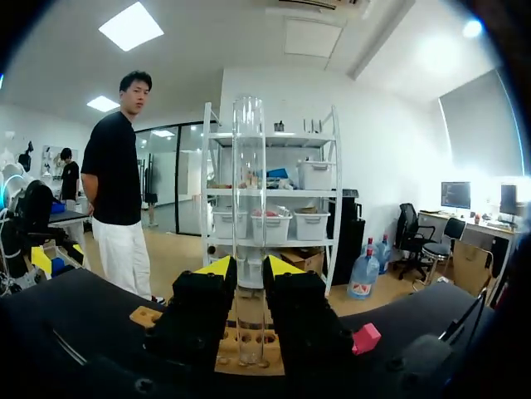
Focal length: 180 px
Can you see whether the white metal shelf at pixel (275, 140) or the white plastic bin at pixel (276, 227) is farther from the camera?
white metal shelf
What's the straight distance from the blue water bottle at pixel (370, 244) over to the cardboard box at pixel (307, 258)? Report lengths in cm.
83.1
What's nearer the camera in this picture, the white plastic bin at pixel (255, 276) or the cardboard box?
white plastic bin
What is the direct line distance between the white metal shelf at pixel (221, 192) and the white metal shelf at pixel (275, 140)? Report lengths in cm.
66.3
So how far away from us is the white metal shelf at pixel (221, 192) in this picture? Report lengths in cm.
141.8
